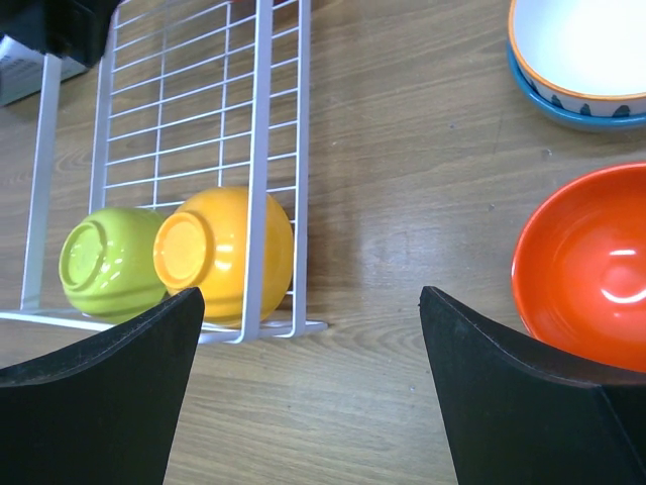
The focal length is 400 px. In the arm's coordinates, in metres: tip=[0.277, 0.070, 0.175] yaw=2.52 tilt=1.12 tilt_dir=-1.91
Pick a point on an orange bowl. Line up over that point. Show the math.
Orange bowl: pixel (579, 255)
Where the gripper would land: (427, 304)
Gap right in the image ≈ 0.095 m
Gap up in the image ≈ 0.025 m
Image right, in the arm's axes = (cos(yaw), sin(yaw)) = (cos(2.52), sin(2.52)) = (-0.813, 0.582)
Image up, in the arm's axes = (-sin(yaw), cos(yaw)) = (-0.582, -0.813)
Move = gap right × image right + gap up × image up = 0.095 × (-0.813, 0.582) + 0.025 × (-0.582, -0.813) = (-0.092, 0.035) m
New position = tip + move = (0.277, 0.070) + (-0.092, 0.035) = (0.185, 0.105) m
Distance to move = √((-0.092)² + 0.035²) = 0.098 m
Lined up to begin with (within 0.02 m)? 0.098 ≥ 0.02, so no
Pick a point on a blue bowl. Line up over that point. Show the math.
Blue bowl: pixel (572, 120)
Where the gripper would land: (427, 304)
Gap right in the image ≈ 0.099 m
Gap up in the image ≈ 0.095 m
Image right, in the arm's axes = (cos(yaw), sin(yaw)) = (cos(2.52), sin(2.52)) = (-0.813, 0.582)
Image up, in the arm's axes = (-sin(yaw), cos(yaw)) = (-0.582, -0.813)
Move = gap right × image right + gap up × image up = 0.099 × (-0.813, 0.582) + 0.095 × (-0.582, -0.813) = (-0.136, -0.020) m
New position = tip + move = (0.277, 0.070) + (-0.136, -0.020) = (0.141, 0.050) m
Distance to move = √((-0.136)² + (-0.020)²) = 0.137 m
Lined up to begin with (within 0.02 m)? 0.137 ≥ 0.02, so no
